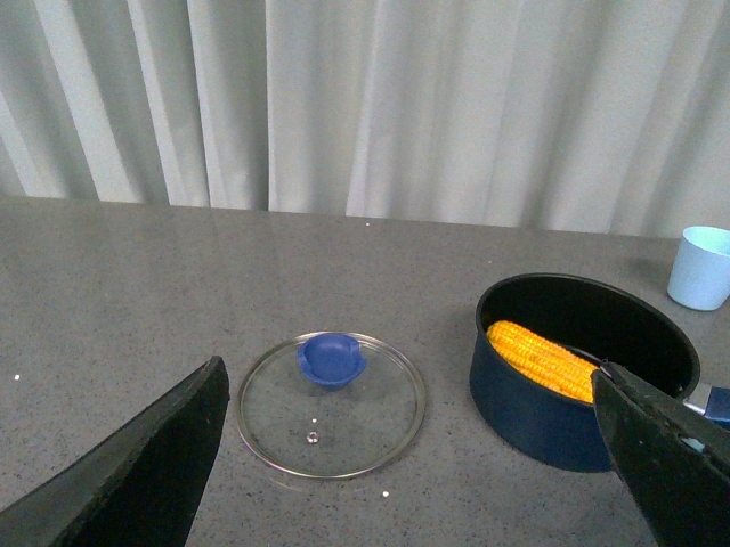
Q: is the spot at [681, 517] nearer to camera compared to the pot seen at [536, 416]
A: yes
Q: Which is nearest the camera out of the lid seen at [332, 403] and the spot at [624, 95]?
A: lid seen at [332, 403]
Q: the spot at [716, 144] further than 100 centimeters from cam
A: no
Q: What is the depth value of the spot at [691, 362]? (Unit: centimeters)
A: 34.2
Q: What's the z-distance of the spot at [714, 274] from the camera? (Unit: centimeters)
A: 51.2
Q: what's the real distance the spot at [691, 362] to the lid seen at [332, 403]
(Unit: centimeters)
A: 28.8
